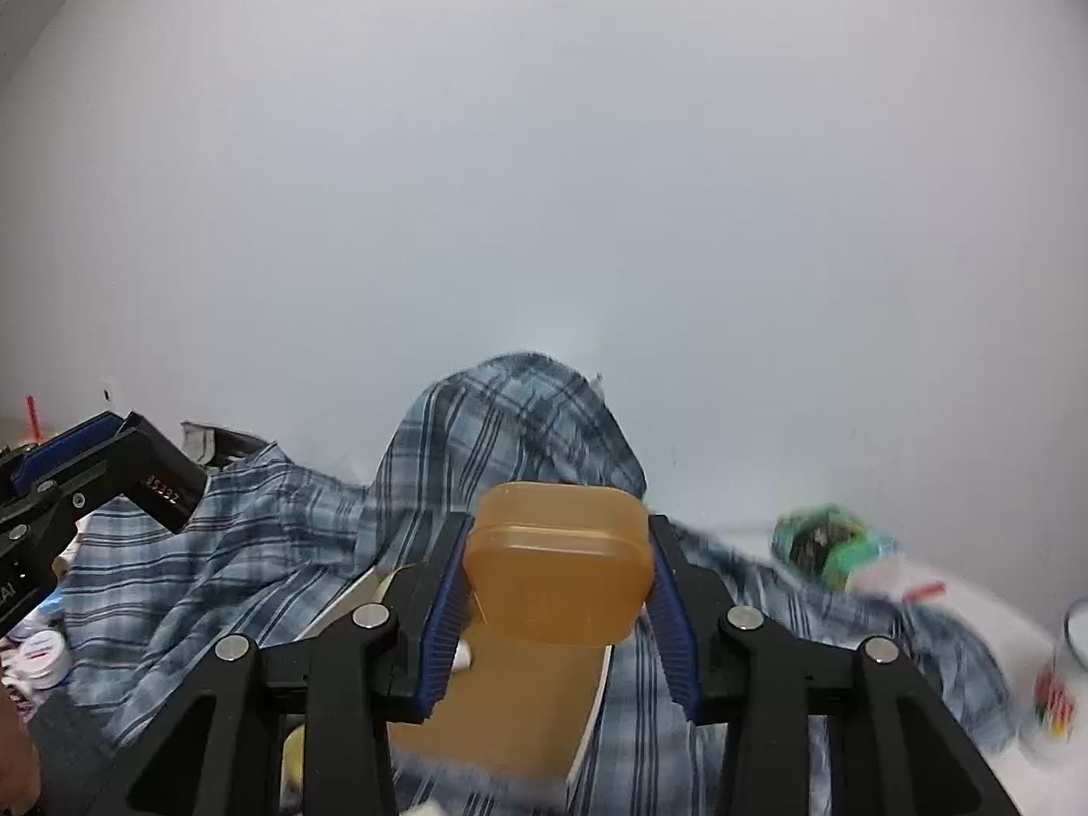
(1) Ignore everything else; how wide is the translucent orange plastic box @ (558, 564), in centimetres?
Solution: about 4.0 cm
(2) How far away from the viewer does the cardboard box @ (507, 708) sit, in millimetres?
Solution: about 313 mm
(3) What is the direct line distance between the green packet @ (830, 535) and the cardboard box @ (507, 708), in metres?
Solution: about 0.367 m
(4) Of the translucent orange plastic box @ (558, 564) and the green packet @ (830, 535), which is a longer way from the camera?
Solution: the green packet
